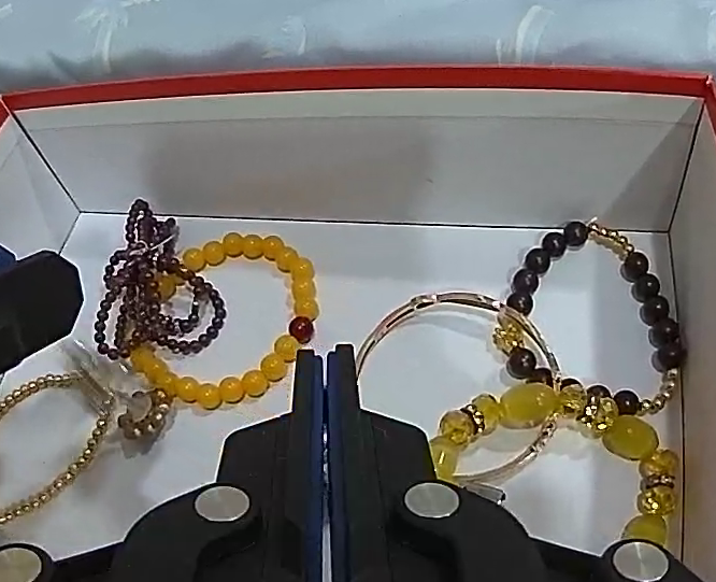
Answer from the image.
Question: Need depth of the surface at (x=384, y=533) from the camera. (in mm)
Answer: approximately 81 millimetres

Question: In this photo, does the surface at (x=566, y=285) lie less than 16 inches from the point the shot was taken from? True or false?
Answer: true

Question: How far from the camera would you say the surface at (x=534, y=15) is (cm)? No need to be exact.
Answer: approximately 22 centimetres

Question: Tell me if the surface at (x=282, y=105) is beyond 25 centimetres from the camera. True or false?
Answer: false

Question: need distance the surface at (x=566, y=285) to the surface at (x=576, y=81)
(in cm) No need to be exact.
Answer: approximately 7 centimetres

